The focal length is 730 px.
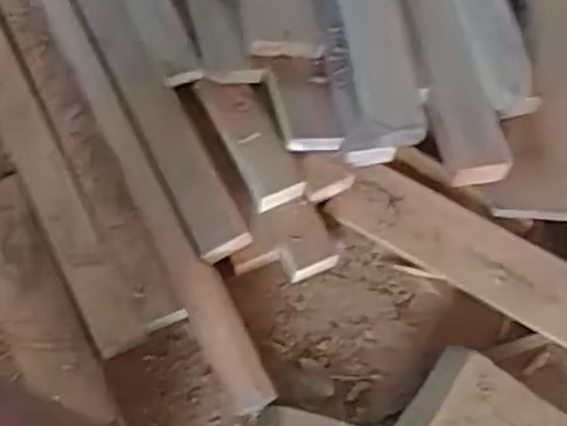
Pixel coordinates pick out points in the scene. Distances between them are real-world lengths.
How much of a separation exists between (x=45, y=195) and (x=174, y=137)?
300 millimetres

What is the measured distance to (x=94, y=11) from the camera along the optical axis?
171.0 cm

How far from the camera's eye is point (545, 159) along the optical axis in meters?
1.655

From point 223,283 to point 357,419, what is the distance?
1.210 feet

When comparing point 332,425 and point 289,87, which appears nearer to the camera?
point 332,425

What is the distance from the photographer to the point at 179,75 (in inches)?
61.45

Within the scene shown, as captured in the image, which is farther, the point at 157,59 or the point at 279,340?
the point at 157,59

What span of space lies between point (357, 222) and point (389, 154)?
5.99 inches

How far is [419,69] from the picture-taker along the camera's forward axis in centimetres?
162.8

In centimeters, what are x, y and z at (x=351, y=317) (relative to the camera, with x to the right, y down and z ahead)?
(13.6, 21.3, 150.6)

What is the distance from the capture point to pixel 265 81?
156.3 centimetres

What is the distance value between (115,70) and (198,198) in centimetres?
38.3

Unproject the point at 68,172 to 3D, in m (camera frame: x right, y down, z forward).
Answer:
(-0.457, -0.086, 1.534)

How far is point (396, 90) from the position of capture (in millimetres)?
1646

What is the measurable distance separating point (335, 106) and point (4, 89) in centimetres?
73.9

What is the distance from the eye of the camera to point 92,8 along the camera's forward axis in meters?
1.707

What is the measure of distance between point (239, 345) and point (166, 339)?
14.5 cm

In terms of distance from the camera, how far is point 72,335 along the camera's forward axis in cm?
142.7

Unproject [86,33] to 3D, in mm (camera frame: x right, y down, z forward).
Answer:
(-453, -407, 1684)

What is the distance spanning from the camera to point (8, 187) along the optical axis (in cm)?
153.3

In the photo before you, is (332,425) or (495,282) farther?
(495,282)
